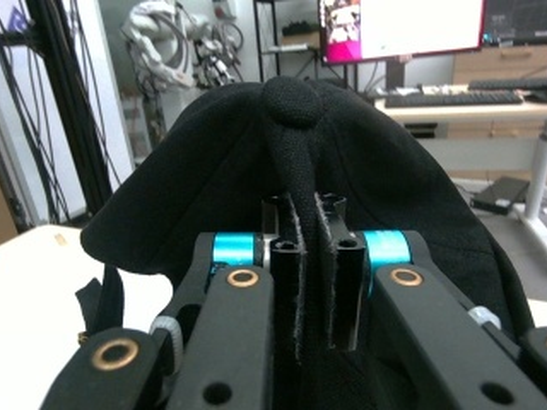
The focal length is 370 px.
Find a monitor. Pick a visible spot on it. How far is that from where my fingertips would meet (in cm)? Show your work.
Where the fingertips would meet: at (291, 226), depth: about 11.2 cm
Monitor: at (373, 29), depth: about 152.1 cm
Ahead = object depth - fingertip depth = 152.1 - 11.2 = 140.9 cm
Right of the fingertips: about 45.0 cm
Down from the fingertips: about -72.5 cm
Total distance = sqrt(ahead^2 + right^2 + down^2) = sqrt(140.9^2 + 45.0^2 + (-72.5)^2) = 164.7 cm
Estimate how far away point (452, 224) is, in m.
0.135
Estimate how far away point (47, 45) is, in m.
1.203
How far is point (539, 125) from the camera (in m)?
2.098
